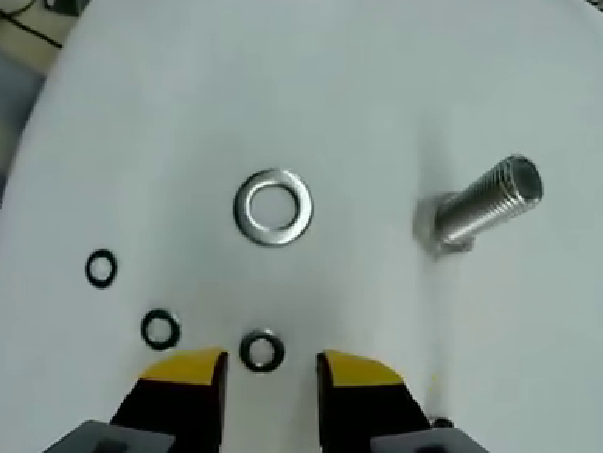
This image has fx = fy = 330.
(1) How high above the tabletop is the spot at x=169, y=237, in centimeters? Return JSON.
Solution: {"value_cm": 0.0}
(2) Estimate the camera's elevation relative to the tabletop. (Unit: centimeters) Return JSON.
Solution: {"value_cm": 14.1}
